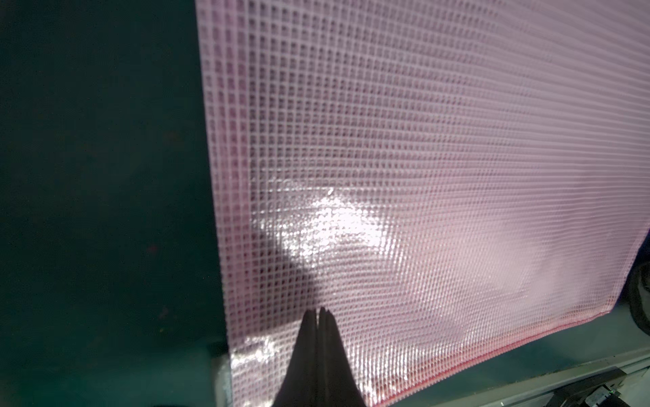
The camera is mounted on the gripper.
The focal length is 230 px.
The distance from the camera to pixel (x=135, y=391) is 8.5 centimetres.
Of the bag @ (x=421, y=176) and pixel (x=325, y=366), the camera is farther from the bag @ (x=421, y=176).
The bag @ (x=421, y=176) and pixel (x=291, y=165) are 5.2 centimetres apart.
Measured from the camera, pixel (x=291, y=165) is 7.5 centimetres away.
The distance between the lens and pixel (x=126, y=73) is 5.5 centimetres.
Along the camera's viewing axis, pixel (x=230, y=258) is 7.8 centimetres out.
